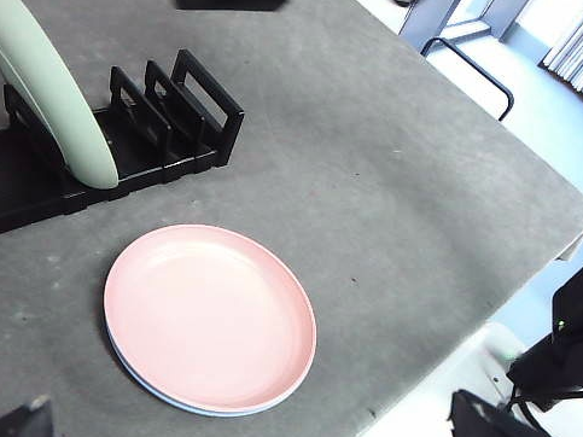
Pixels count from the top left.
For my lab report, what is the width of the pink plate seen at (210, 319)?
approximately 20.1 cm

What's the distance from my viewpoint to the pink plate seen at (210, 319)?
approximately 52.6 cm

